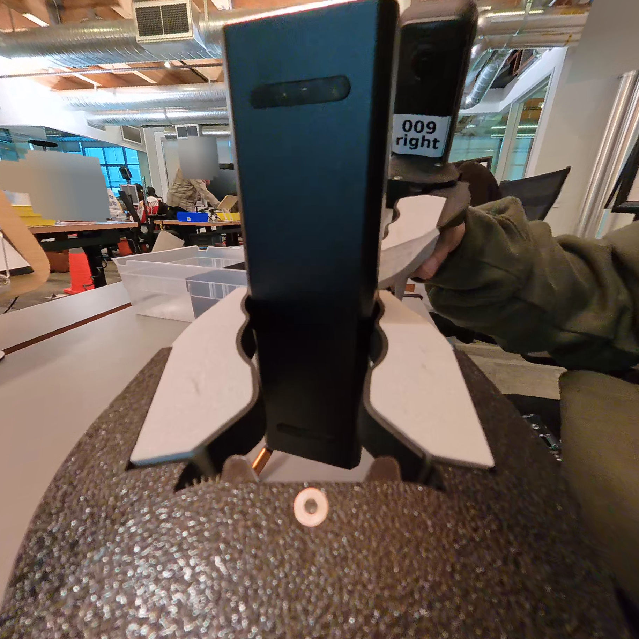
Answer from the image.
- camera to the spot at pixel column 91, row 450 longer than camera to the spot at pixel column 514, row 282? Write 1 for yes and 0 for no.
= 0
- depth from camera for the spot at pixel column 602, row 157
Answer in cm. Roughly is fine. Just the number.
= 290
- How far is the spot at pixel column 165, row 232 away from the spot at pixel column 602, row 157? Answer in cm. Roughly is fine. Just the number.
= 472
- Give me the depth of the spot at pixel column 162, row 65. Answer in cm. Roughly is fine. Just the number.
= 421
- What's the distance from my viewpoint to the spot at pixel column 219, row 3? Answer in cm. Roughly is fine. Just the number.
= 313
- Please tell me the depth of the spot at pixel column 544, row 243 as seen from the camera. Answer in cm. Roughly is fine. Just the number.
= 27
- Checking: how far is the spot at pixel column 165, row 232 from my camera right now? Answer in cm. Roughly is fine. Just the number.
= 320
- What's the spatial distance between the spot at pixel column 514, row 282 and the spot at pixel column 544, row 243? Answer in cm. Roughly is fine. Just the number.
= 5
